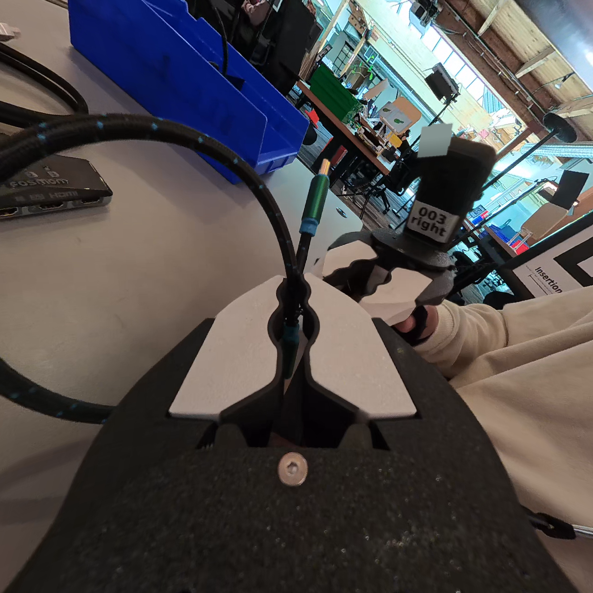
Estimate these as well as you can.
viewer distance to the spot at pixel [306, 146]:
3678 millimetres
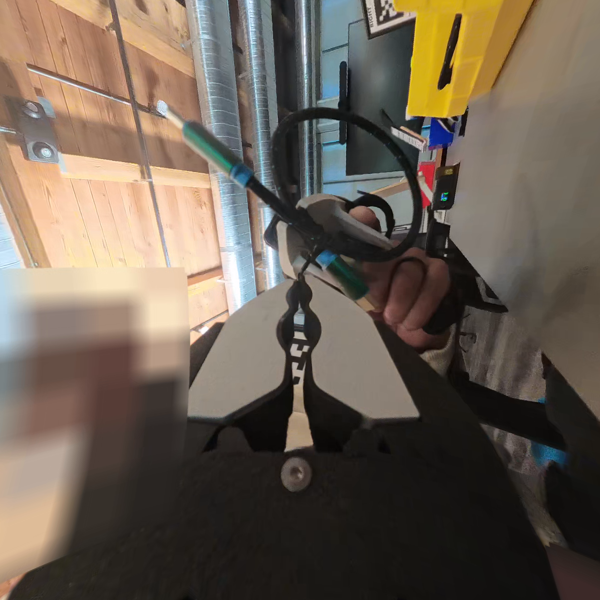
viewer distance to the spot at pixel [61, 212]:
1923 millimetres
